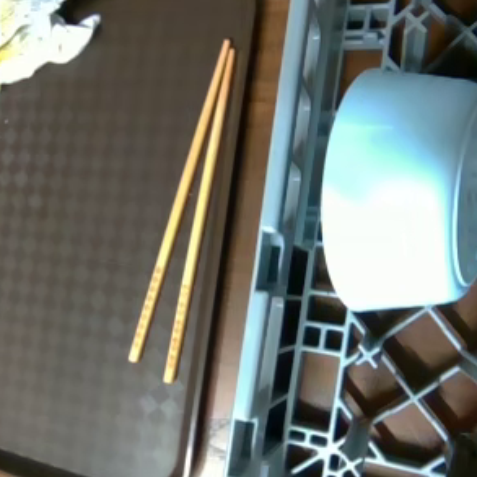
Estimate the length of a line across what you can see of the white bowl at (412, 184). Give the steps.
Actual size ≈ 10.1 cm
Opposite edges: (395, 308), (424, 75)
Size in pixels = √((424 - 395)² + (308 - 75)²) = 235 px
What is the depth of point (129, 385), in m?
0.397
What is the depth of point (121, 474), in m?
0.398
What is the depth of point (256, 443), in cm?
28.4
